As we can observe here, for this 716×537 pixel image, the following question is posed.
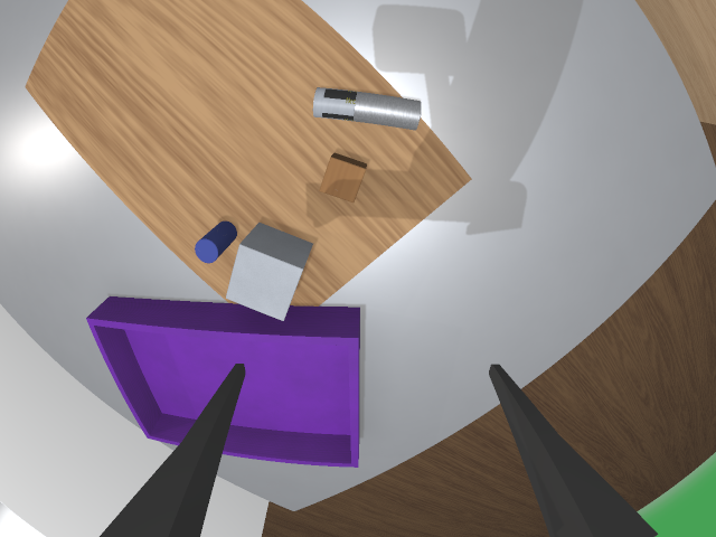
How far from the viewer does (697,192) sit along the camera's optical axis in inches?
9.03

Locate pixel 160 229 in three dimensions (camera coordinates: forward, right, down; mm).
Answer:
(269, -174, -34)

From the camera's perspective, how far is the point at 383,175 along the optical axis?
0.25m

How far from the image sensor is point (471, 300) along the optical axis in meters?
0.29

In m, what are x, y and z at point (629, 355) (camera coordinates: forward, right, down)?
(1.186, 1.217, 0.389)

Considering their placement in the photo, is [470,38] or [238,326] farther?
[238,326]

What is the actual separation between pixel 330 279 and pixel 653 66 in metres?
0.35

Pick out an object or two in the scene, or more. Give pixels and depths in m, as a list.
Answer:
- block (344,177): 0.223 m
- tray (278,383): 0.337 m
- battery (367,107): 0.206 m
- cube (267,270): 0.230 m
- cylinder (215,242): 0.232 m

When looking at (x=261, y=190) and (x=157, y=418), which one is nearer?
(x=261, y=190)

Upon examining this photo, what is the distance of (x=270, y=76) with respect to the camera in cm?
21.5

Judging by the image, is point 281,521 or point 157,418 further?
point 281,521

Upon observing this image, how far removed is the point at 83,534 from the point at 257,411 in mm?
392

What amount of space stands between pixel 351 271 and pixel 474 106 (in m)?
0.16

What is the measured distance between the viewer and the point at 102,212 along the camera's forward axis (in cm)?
26.3

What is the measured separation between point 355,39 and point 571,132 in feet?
0.58

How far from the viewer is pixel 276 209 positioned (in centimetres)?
26.0

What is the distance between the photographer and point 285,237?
260 mm

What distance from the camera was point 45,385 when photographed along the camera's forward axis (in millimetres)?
407
